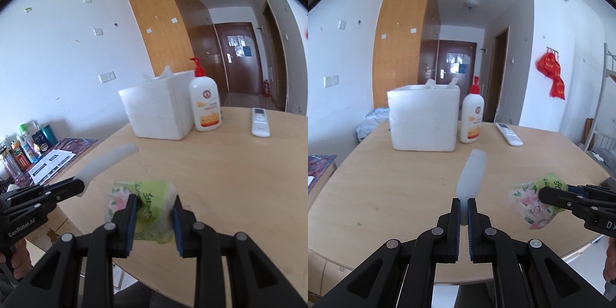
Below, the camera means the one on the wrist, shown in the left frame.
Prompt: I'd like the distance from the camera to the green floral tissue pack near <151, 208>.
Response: approx. 10.2 cm

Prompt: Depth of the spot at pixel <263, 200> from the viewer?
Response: approx. 16.3 cm

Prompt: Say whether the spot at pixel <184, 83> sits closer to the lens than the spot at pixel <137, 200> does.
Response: no

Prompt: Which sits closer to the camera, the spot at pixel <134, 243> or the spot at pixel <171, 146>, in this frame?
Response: the spot at pixel <134, 243>

